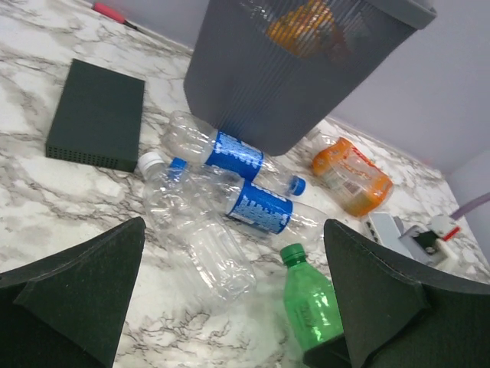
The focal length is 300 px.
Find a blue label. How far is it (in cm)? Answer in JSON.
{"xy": [259, 207], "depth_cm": 39.2}
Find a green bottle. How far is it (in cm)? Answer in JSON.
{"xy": [310, 300], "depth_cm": 31.7}
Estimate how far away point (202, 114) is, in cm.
47.1
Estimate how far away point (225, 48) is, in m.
0.39
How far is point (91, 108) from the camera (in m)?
0.38
